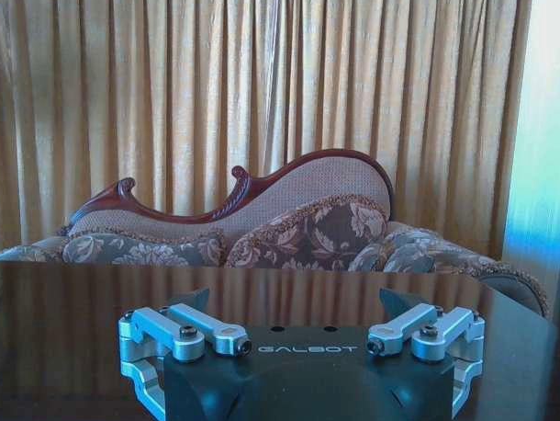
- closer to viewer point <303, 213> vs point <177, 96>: Point <303, 213>
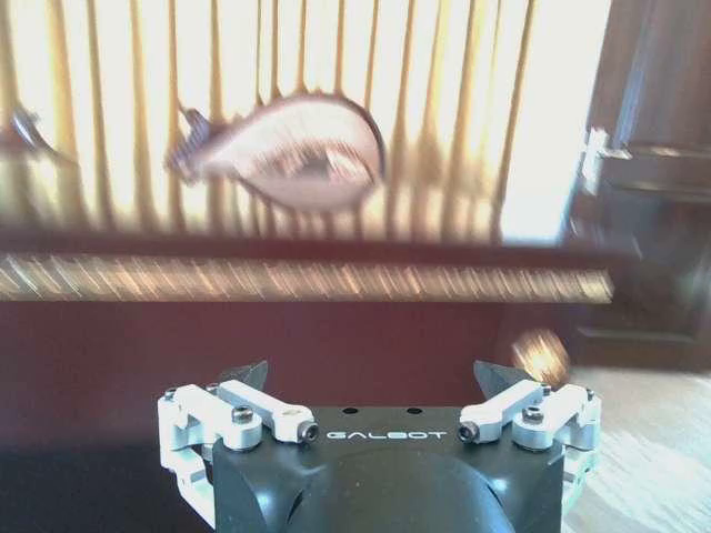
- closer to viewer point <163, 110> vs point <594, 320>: Point <594, 320>
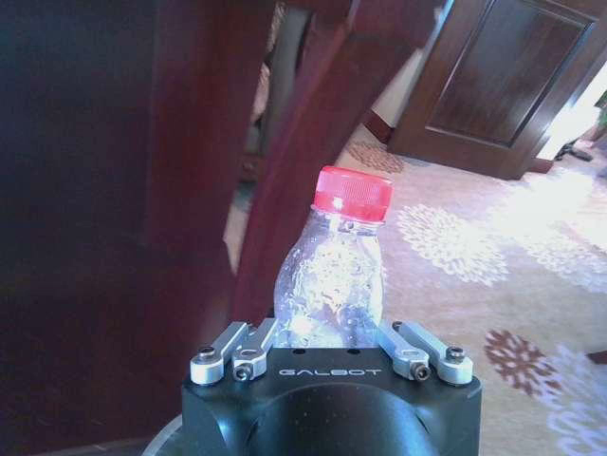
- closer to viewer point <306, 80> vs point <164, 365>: Point <306, 80>
